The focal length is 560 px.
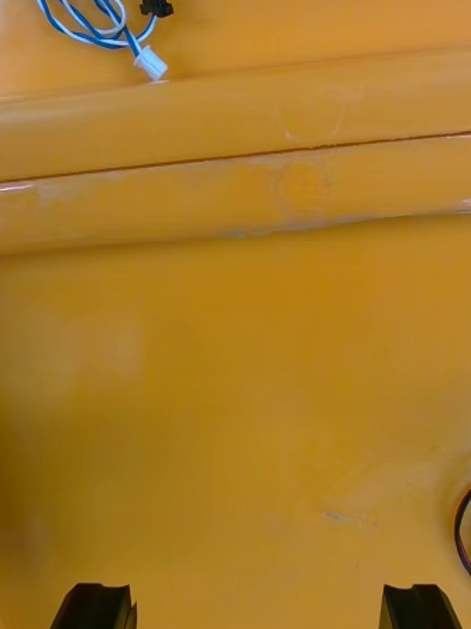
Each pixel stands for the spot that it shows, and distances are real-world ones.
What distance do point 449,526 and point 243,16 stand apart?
199 millimetres

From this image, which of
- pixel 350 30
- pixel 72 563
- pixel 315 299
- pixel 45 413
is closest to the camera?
pixel 350 30

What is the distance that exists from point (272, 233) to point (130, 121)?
0.182 ft

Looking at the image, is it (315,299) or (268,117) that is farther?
(315,299)

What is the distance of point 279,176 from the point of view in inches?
6.79

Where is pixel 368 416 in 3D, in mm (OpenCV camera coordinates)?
(49, 38, 204)

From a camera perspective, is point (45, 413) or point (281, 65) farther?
point (45, 413)

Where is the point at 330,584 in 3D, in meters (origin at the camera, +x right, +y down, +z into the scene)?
(0.041, 0.116, 0.232)

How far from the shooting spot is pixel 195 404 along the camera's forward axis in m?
0.207

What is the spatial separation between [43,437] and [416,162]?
0.168 meters

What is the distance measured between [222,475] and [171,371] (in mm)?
48

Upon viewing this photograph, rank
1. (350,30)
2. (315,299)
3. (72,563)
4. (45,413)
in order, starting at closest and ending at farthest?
(350,30) < (315,299) < (45,413) < (72,563)

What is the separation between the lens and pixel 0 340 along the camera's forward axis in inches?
8.05

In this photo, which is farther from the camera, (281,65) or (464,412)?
(464,412)

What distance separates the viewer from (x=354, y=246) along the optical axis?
0.182 meters

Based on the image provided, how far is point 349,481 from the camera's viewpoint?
0.702ft

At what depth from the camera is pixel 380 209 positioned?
175mm

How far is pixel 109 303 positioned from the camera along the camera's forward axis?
196 mm

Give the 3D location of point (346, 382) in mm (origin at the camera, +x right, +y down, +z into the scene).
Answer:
(40, 25, 199)

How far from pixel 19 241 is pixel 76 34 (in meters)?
0.067

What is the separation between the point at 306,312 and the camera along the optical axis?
192 mm

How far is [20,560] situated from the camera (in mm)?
240
